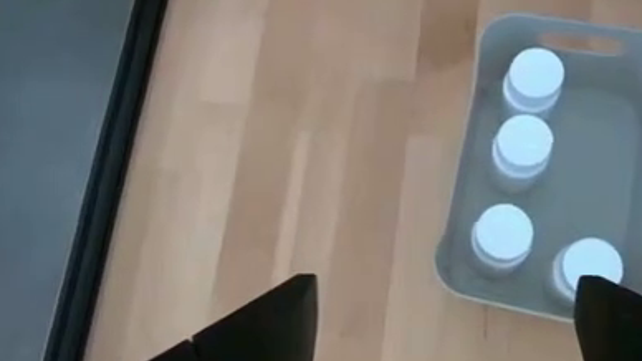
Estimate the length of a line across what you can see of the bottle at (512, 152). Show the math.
True size ≈ 3.8 cm
Edge pixels: (492, 147), (548, 161)
Apparent size = √((548 - 492)² + (161 - 147)²) = 58 px
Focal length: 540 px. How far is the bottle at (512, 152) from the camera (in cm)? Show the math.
Depth = focal length × true size / apparent size = 540 × 3.8 / 58 = 35.4 cm
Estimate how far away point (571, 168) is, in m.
0.420
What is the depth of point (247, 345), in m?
0.075
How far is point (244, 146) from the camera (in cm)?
46.3
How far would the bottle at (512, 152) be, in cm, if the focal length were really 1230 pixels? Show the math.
Depth = focal length × true size / apparent size = 1230 × 3.8 / 58 = 80.6 cm
